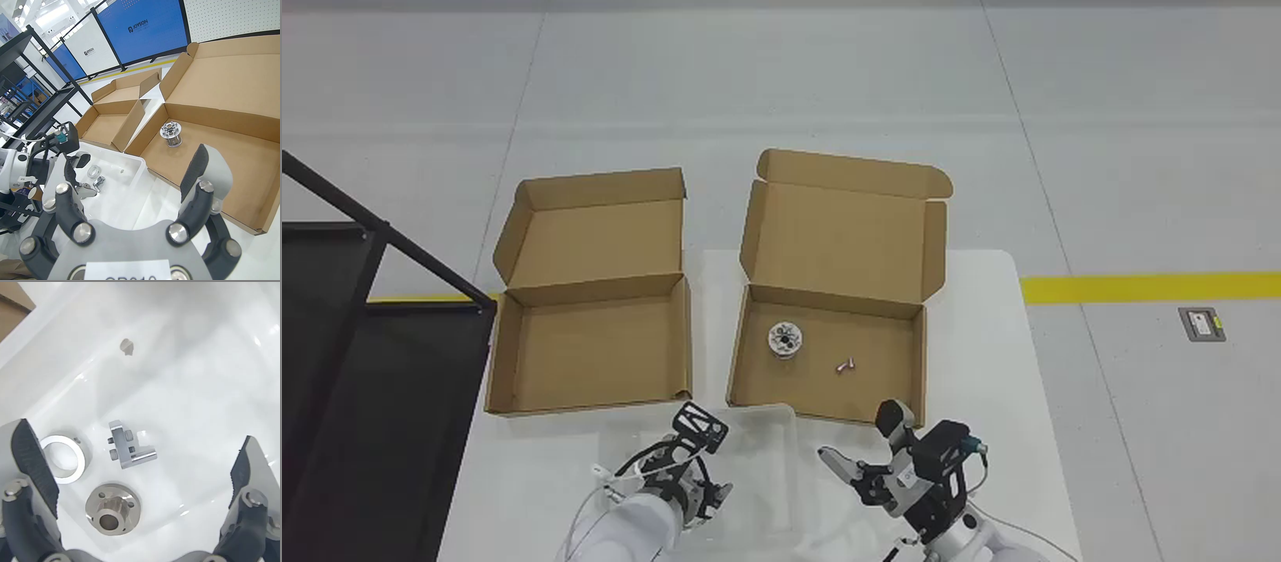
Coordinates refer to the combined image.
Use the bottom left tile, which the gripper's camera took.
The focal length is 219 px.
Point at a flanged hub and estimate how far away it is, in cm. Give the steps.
Pixel: (113, 509)
Edge pixels: (94, 489), (133, 528)
Size in the image = √((133 − 94)² + (528 − 489)²) = 55 px
Real size ≈ 5.3 cm
Depth = focal length × real size / size in the image = 219 × 5.3 / 55 = 21.1 cm
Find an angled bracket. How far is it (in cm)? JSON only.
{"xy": [130, 449], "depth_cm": 18.9}
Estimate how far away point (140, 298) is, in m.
0.163
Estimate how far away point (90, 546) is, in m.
0.239
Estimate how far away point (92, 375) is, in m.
0.187
